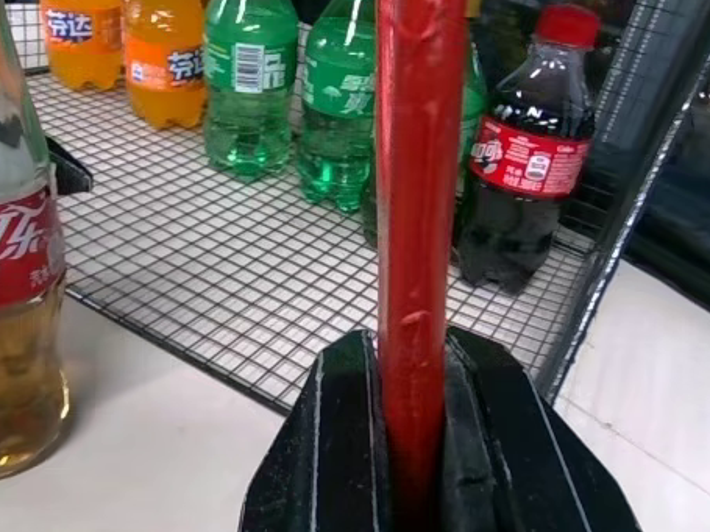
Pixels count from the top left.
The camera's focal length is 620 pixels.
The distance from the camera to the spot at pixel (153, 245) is 35 centimeters.
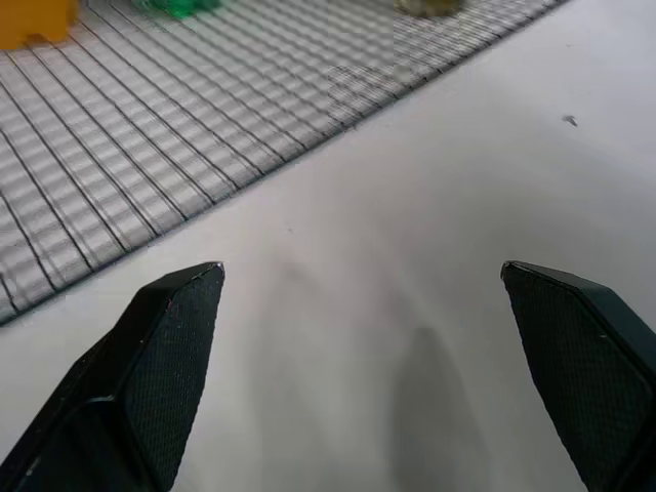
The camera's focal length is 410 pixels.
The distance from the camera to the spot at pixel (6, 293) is 13 centimeters.
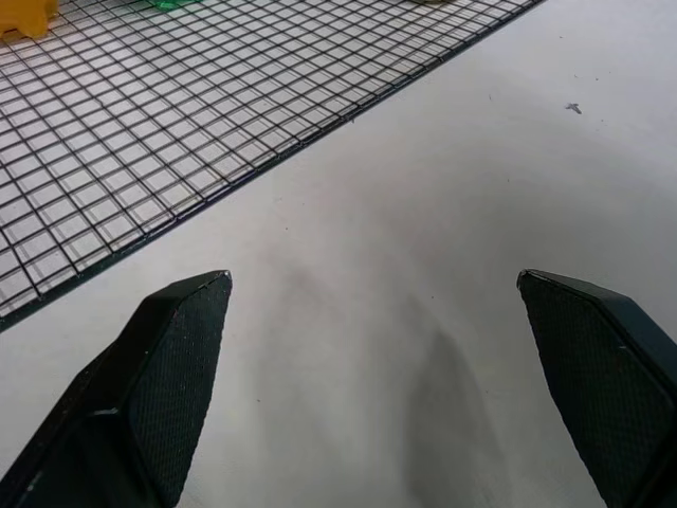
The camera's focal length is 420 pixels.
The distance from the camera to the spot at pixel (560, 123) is 19 centimeters.
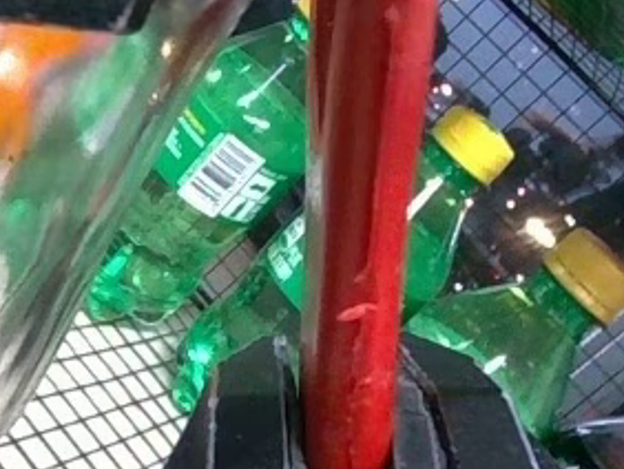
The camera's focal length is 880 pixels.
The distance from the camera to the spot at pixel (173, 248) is 32 centimeters.
